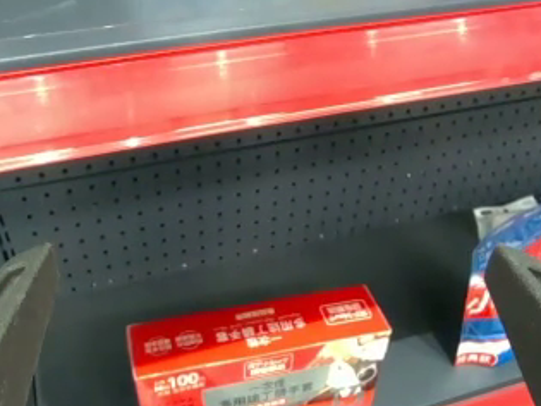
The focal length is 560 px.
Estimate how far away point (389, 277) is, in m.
0.752
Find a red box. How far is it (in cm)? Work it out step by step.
Location: (251, 369)
Endpoints: (136, 390), (384, 346)
Size in pixels = sqrt((384 - 136)^2 + (390 - 346)^2) = 252 px
True size ≈ 23.5 cm
Distance = focal length * true size / size in pixels = 560 * 23.5 / 252 = 52.2 cm
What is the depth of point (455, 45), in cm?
28.6
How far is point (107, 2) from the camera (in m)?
0.288
